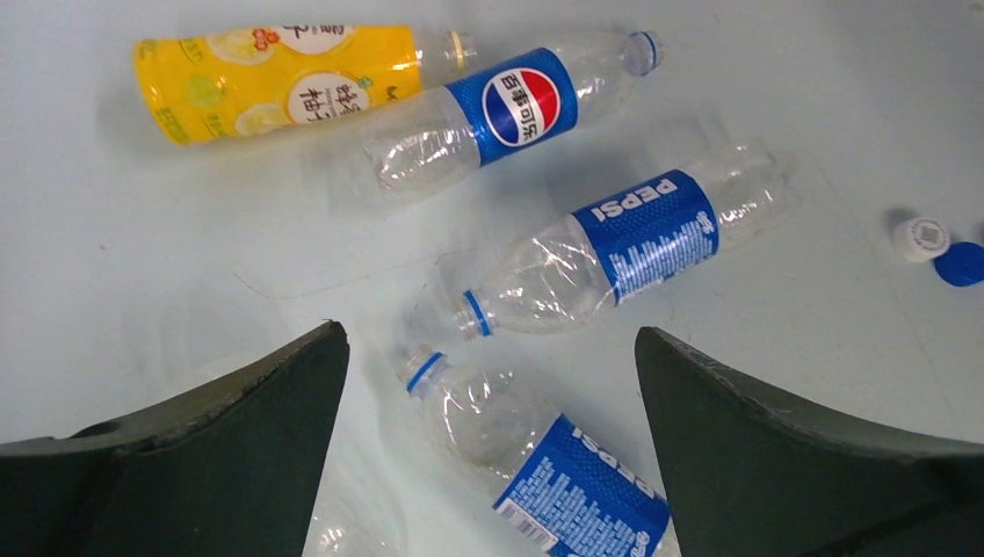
what's the forward distance to the blue-labelled bottle near 692,214 from the fingertips along the approach axis
A: 8 cm
B: 14 cm
=> B: 14 cm
how far the blue cap near 957,266 from gripper fingers
A: 37 cm
B: 58 cm
C: 24 cm
D: 15 cm
=> A: 37 cm
how far ahead along the gripper direction is the white cap near 920,237
A: 16 cm
B: 8 cm
C: 67 cm
D: 32 cm
=> A: 16 cm
gripper has to go right for the blue-labelled bottle near 692,214?
A: No
B: Yes
=> B: Yes
Tell me whether the white cap near 920,237 is left or right of the end effector.
A: left
B: right
=> B: right
